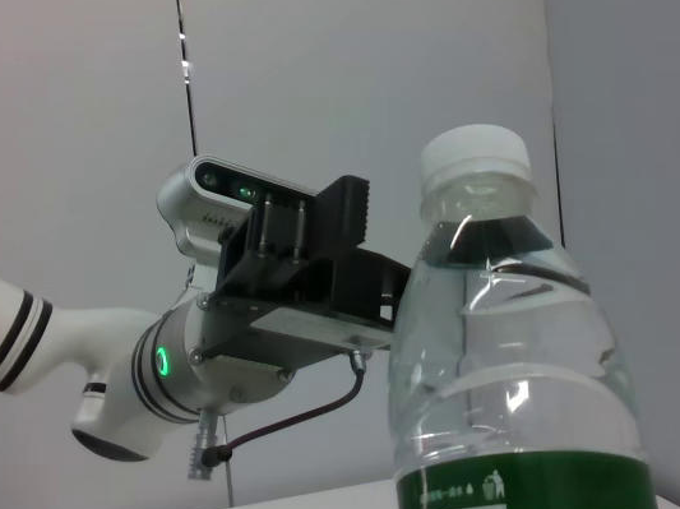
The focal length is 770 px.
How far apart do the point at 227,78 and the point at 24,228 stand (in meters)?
0.242

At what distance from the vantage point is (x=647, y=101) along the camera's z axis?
0.713 metres

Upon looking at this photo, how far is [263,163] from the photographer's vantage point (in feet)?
2.567

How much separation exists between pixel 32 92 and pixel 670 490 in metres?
0.710

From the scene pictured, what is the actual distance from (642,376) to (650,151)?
222mm

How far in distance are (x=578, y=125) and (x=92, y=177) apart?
503 millimetres

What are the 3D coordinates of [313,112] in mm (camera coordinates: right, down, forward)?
(-28, -146, 791)

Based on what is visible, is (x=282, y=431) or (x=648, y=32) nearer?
(x=648, y=32)

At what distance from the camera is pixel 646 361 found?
0.761 meters

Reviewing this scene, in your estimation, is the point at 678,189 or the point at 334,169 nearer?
the point at 678,189

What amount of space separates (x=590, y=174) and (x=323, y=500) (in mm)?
436

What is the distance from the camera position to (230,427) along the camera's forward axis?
796 millimetres

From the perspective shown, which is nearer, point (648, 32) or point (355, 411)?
point (648, 32)

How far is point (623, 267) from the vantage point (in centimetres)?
77.8

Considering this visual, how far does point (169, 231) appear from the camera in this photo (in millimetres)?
765

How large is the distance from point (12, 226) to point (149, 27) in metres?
0.230

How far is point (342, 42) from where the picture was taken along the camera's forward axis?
0.795 m

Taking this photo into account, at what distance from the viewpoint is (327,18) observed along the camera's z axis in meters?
0.789

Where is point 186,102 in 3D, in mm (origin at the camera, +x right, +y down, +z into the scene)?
(-151, -150, 761)

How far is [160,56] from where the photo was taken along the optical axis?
2.464 feet

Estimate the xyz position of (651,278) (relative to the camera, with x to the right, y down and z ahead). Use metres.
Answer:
(0.294, 0.023, 0.736)
